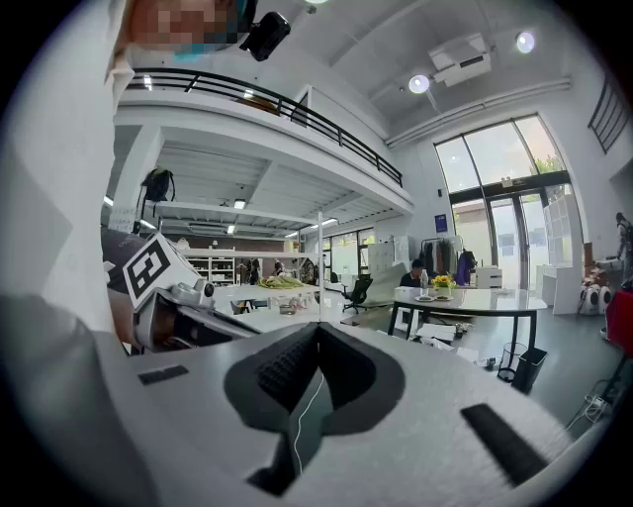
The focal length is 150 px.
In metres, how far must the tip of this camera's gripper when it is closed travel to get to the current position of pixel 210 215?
2.007

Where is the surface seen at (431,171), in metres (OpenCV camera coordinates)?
(3.278, -2.229, 3.397)

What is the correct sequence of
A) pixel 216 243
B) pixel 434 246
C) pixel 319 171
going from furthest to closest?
pixel 216 243, pixel 434 246, pixel 319 171

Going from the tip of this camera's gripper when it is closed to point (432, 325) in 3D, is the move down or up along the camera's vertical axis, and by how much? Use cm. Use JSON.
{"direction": "down", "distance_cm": 114.9}

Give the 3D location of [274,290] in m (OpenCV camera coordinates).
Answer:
(-0.510, 0.488, 1.693)

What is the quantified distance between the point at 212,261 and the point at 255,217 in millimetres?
4826

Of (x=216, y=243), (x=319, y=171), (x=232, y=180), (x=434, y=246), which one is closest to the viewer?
(x=319, y=171)

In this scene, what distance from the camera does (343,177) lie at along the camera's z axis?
88.88 inches

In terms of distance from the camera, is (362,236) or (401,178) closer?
(401,178)

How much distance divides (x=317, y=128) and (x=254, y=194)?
178.5cm

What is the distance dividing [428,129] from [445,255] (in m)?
3.535

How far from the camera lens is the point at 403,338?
1.677m

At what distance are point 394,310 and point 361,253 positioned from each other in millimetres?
4640

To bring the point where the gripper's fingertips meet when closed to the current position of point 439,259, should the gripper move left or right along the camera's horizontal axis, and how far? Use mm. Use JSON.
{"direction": "right", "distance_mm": 2886}

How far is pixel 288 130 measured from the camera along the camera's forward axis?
156.1cm

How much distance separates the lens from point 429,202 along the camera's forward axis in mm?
3515

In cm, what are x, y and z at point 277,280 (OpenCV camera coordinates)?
(-51.9, 40.5, 187.2)

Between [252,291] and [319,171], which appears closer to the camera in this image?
[252,291]

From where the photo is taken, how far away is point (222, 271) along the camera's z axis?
5.337 metres

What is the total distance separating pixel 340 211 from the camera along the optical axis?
15.246ft

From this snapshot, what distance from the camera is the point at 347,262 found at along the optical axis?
19.983 ft

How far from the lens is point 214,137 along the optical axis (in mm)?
1202

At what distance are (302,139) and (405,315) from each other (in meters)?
3.027

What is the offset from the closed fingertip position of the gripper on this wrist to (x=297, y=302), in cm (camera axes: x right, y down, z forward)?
(-29.1, 72.3, 199.4)

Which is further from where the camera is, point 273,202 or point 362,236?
point 362,236

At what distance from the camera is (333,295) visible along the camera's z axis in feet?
18.604

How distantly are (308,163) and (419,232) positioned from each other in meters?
3.626
